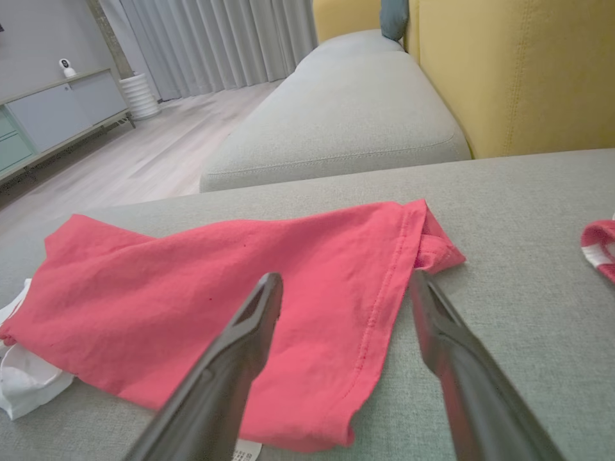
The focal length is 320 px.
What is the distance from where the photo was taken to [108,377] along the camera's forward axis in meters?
0.215

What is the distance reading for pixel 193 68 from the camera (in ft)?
12.278

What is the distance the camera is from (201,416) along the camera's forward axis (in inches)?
2.38

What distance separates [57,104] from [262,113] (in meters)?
2.194

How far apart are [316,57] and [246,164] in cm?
132.5

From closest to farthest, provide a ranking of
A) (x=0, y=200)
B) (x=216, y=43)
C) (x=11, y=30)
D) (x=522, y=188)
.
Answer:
(x=522, y=188) → (x=0, y=200) → (x=11, y=30) → (x=216, y=43)

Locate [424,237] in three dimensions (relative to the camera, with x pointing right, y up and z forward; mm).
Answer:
(88, -5, 229)

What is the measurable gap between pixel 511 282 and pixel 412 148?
40.9 cm

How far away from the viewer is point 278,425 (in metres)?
0.154

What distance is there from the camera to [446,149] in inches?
22.27

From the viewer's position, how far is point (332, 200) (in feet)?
1.188

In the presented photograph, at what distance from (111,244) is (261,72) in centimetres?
375.6

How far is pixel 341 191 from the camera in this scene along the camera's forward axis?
1.239 ft

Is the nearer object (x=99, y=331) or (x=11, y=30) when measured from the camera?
(x=99, y=331)

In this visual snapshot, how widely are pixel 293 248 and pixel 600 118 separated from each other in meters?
0.504

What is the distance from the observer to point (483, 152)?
1.804ft

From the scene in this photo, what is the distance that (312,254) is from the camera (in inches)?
9.53

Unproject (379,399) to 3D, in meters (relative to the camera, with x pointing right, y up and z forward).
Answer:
(0.040, -0.096, 0.168)

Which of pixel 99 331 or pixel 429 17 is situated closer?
pixel 99 331

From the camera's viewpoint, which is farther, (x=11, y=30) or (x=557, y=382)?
(x=11, y=30)

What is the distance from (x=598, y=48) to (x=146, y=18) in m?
4.238

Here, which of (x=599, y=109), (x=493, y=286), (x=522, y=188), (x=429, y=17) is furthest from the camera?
(x=429, y=17)

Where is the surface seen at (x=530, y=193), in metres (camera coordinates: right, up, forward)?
(0.217, 0.037, 0.288)
